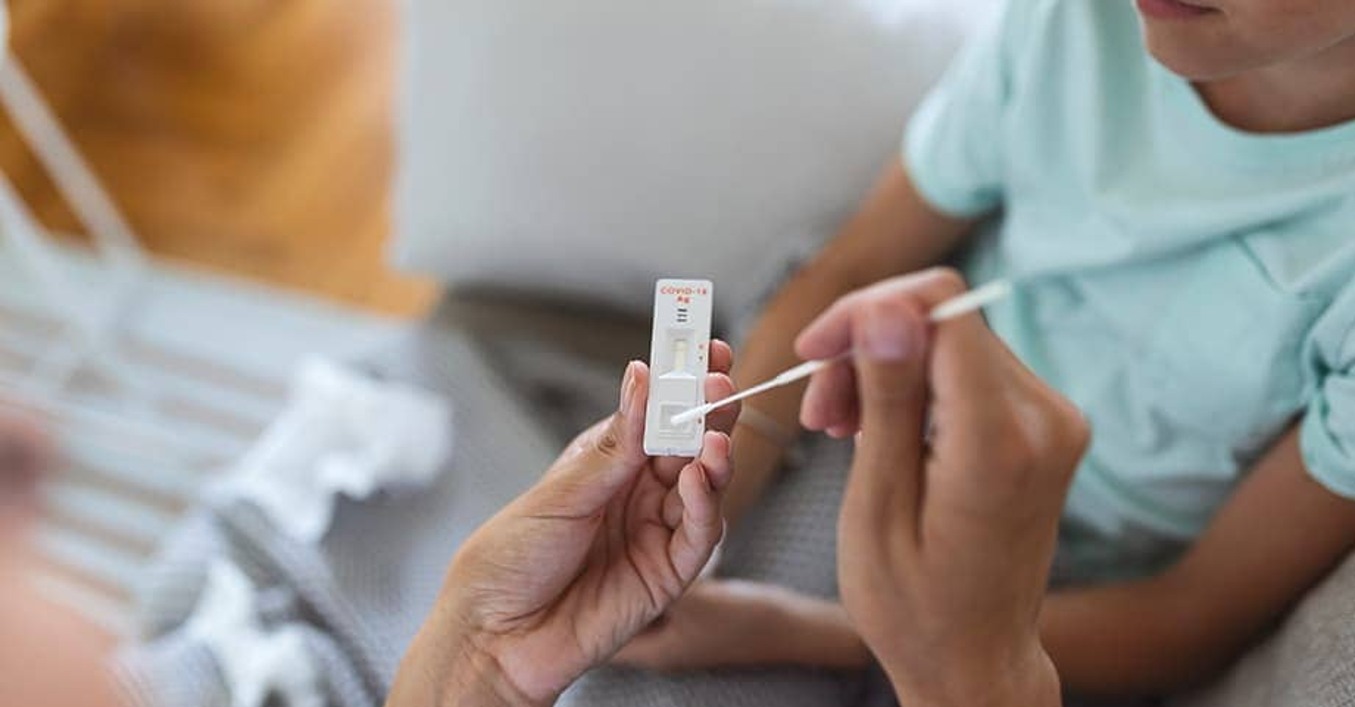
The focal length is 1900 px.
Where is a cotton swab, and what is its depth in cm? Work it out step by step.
Pixel: (818, 365)
Endpoints: (674, 424), (1009, 285)
Size in the image = sqrt((1009 - 674)^2 + (424 - 285)^2) = 363 px
Real size ≈ 14.0 cm
Depth = focal length * real size / size in the image = 1900 * 14.0 / 363 = 73.3 cm
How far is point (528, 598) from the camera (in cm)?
92.8
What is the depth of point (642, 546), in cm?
92.9
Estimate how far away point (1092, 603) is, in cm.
110.9
